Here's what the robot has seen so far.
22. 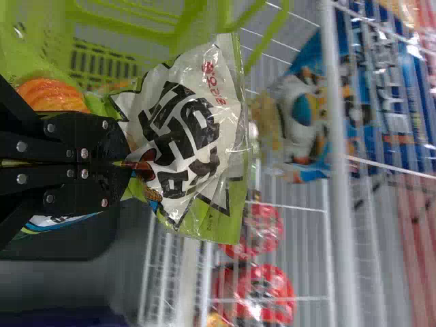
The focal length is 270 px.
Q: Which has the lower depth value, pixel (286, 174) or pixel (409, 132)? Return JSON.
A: {"value": "pixel (409, 132)"}
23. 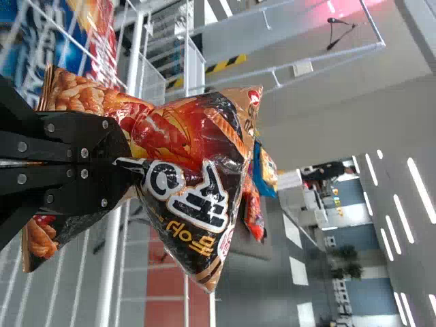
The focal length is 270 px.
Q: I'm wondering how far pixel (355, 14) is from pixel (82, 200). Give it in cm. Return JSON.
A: {"value_cm": 203.9}
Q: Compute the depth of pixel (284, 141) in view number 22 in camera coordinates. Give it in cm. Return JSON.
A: {"value_cm": 45.1}
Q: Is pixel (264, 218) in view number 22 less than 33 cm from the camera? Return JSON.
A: {"value": false}
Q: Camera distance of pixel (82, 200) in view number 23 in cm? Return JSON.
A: {"value_cm": 12.5}
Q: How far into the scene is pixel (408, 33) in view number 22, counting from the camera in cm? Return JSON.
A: {"value_cm": 35.9}
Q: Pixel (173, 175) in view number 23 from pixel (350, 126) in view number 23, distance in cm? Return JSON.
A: {"value_cm": 186.9}
